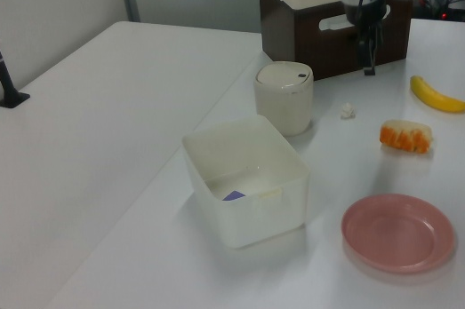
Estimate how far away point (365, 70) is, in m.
1.068
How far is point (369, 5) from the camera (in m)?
0.971
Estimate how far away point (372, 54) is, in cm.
104.1
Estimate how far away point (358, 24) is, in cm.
100.3
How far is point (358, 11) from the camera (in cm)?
98.1
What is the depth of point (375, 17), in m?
0.988
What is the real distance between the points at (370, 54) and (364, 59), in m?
0.032
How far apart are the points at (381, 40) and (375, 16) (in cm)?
14.6
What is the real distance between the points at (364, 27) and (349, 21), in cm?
3.2
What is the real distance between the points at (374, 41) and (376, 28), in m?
0.023
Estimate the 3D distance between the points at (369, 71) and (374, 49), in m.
0.049
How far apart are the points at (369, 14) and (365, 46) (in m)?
0.057
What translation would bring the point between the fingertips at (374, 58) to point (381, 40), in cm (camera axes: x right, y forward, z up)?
1.8, 1.3, 3.9
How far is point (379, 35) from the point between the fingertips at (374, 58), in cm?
4.8
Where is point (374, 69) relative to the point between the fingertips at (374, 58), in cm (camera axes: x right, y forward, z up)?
-0.9, -4.3, -3.1
